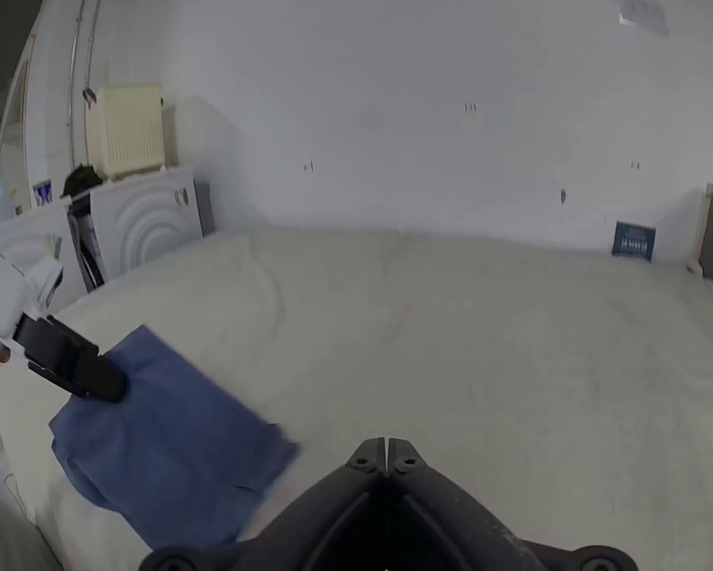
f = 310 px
Give the depth of the surface at <304, 174> relative to the camera. In centimeters, please. Round it. 124 cm
Depth-wise, how much farther is the surface at <331, 98> than the surface at <474, 383>? In centimeters, please. Round it. 72 cm
camera to the surface at <235, 89> longer than camera to the surface at <303, 471>? Answer yes or no. yes
need distance the surface at <586, 430> to the surface at <331, 98>
In centimeters, please. Round it. 126 cm
which is deeper the surface at <551, 205> or the surface at <586, 430> the surface at <551, 205>
how far between the surface at <474, 383> and the surface at <235, 89>
In centimeters, please. Round it. 154 cm
Please estimate how far the surface at <303, 471> lies from the surface at <551, 205>. In centimeters, please. Round it. 107 cm
